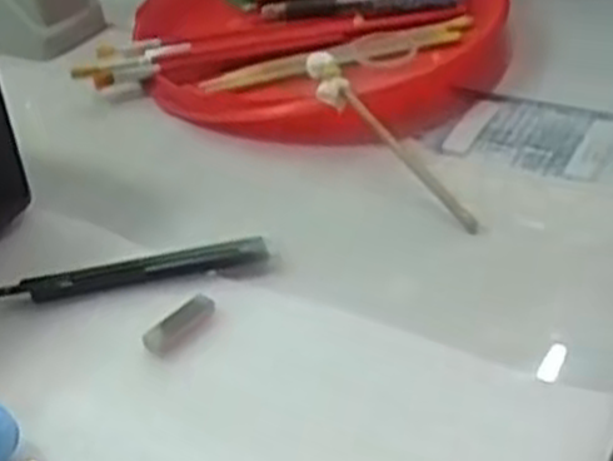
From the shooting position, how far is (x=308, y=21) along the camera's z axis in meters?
0.711

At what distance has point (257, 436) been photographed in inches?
16.15

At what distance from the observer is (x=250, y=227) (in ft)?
1.728

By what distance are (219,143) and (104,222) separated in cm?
10.5

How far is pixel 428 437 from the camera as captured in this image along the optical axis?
0.401 meters

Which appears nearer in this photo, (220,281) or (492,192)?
(220,281)

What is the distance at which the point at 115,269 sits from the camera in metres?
0.490

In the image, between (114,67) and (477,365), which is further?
(114,67)

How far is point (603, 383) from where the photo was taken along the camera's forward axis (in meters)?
0.414

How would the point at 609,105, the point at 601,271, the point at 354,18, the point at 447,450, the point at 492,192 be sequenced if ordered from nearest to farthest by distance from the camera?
1. the point at 447,450
2. the point at 601,271
3. the point at 492,192
4. the point at 609,105
5. the point at 354,18

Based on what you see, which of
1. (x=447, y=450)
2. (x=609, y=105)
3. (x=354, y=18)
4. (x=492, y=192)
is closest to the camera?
(x=447, y=450)

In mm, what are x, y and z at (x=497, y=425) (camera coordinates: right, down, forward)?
(75, 77, 404)

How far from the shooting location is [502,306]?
0.460 metres

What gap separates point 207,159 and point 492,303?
21.0 centimetres

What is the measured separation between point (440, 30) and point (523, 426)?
0.368 m

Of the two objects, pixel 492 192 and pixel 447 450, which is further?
pixel 492 192

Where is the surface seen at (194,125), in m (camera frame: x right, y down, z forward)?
(-0.071, -0.066, 0.618)

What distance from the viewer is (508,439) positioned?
399 mm

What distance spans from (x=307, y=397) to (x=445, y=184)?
0.540ft

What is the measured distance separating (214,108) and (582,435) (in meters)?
0.322

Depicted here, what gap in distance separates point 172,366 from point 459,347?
0.127 metres

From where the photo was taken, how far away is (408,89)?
24.92 inches

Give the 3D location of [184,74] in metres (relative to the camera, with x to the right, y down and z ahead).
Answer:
(-0.084, -0.108, 0.676)
